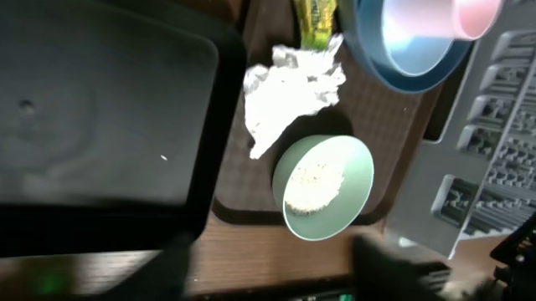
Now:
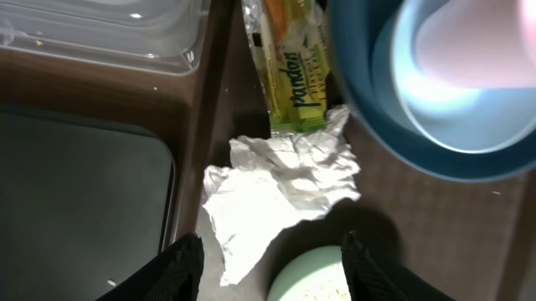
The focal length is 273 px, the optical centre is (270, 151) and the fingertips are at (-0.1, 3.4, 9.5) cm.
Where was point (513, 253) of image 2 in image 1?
[406, 148]
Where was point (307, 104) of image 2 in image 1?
[320, 28]
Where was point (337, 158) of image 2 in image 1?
[333, 71]
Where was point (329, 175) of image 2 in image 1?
[328, 82]
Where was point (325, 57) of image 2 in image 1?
out of view
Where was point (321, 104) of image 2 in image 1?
[328, 30]
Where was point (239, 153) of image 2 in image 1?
[278, 59]
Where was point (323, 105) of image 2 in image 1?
[329, 31]
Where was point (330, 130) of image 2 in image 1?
[330, 51]
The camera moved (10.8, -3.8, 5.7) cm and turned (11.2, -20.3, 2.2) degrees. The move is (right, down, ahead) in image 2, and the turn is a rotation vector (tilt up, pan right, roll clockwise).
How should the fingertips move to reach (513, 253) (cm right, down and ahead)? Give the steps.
Same point in image 1: (406, 148)
Lens distortion: small
Corrected for the turn = (406, 148) rotated by (-11.2, 20.3, -2.2) degrees = (566, 201)
Disparity in x = 566 - 513 = 53 px
Pixels from centre = 566 - 270 = 296 px
Depth = (focal length · move right - pixels from centre · move ahead) / disparity = (273 · 10.8 - 296 · 5.7) / 53 = (2948.4 - 1687.2) / 53 = 1261.2 / 53 = 23.8 cm
Right of the camera ≈ 21.5 cm
Down from the camera ≈ 9.1 cm
From the fingertips = (right, down, depth) - fingertips = (21.5, 9.1, 23.8) - (-0.1, 3.4, 9.5) = (21.6, 5.7, 14.3) cm
Would the fingertips close on that exact spot? no
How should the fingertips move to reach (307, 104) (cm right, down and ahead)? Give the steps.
Same point in image 1: (320, 28)
Lens distortion: small
Corrected for the turn = (320, 28) rotated by (-11.2, 20.3, -2.2) degrees = (420, 73)
Disparity in x = 420 - 307 = 113 px
Pixels from centre = 420 - 270 = 150 px
Depth = (focal length · move right - pixels from centre · move ahead) / disparity = (273 · 10.8 - 150 · 5.7) / 113 = (2948.4 - 855) / 113 = 2093.4 / 113 = 18.5 cm
Right of the camera = (x - centre x) · depth / focal length = (307 - 270) · 18.5 / 273 = 2.5 cm
Down from the camera = (y - centre y) · depth / focal length = (104 - 151) · 18.5 / 273 = -3.2 cm
From the fingertips = (right, down, depth) - fingertips = (2.5, -3.2, 18.5) - (-0.1, 3.4, 9.5) = (2.6, -6.6, 9.0) cm
Would the fingertips close on that exact spot? no
